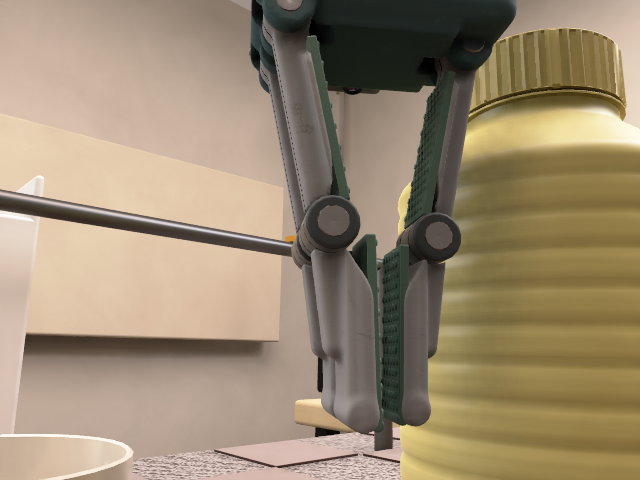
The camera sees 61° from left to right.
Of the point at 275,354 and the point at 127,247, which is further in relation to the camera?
the point at 275,354

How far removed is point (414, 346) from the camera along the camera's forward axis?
0.676 ft

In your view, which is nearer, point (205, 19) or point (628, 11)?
point (628, 11)

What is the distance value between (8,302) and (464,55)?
528mm

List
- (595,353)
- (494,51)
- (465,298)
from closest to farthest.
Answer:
(595,353) < (465,298) < (494,51)

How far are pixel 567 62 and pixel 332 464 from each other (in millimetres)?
582

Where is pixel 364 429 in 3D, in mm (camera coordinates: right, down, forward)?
(15, 63, 181)

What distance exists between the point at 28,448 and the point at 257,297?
2035mm

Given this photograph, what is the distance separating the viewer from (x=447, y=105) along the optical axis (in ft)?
0.753

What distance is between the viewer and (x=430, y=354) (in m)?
0.214

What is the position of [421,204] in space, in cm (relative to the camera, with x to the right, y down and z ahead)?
(4.1, -1.4, 22.1)

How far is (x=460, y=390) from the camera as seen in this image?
255mm

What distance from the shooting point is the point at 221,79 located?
99.44 inches

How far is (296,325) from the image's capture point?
262.2 centimetres

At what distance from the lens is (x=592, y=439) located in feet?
0.733

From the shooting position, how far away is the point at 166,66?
234.2 cm

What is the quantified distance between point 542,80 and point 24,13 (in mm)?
2187

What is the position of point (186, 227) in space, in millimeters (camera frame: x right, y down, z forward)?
(-156, -15, 639)

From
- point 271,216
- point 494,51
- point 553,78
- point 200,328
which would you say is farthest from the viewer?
point 271,216

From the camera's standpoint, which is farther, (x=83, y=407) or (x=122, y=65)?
(x=122, y=65)

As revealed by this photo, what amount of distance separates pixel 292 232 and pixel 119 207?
92.1cm

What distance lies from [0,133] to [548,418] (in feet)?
6.349

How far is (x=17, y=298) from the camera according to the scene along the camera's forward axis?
0.573m
